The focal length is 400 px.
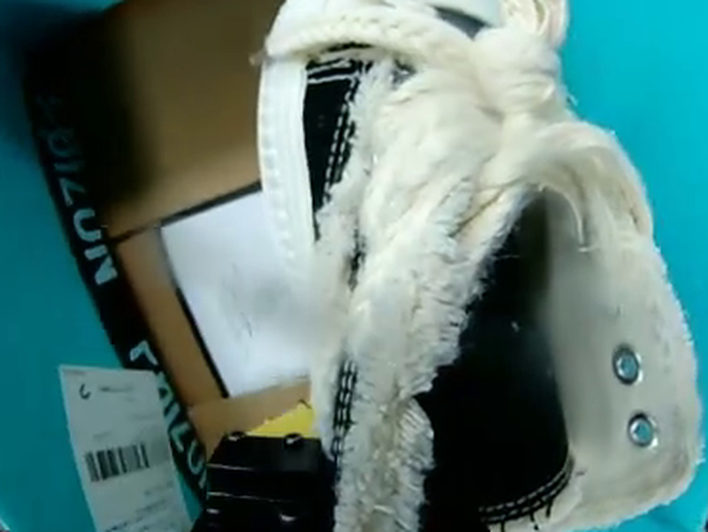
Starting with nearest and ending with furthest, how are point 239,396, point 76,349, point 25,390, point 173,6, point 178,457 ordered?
1. point 25,390
2. point 76,349
3. point 173,6
4. point 178,457
5. point 239,396

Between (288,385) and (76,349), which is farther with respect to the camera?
(288,385)

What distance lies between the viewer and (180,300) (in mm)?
218

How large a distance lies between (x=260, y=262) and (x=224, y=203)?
0.125 ft

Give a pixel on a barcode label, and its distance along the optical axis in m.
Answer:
(125, 459), 0.156 m

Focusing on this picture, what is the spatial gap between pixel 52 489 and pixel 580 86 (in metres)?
0.276

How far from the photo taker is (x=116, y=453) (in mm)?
151

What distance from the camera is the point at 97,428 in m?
0.144

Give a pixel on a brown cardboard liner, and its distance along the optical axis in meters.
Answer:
(190, 86), 0.190 meters

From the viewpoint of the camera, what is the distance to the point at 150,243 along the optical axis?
209 mm

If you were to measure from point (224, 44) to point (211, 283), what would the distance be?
13.5cm

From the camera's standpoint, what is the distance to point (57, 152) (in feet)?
0.553

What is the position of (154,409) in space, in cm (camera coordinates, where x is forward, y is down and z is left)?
(19.6, 8.2, 11.2)

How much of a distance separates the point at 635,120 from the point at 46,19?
294mm

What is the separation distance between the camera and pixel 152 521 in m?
0.154

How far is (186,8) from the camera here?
0.586 ft

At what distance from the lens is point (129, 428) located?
0.168m

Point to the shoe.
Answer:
(495, 237)

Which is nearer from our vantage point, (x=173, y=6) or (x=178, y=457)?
(x=173, y=6)

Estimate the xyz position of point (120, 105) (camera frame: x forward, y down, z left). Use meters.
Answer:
(0.188, -0.091, 0.133)
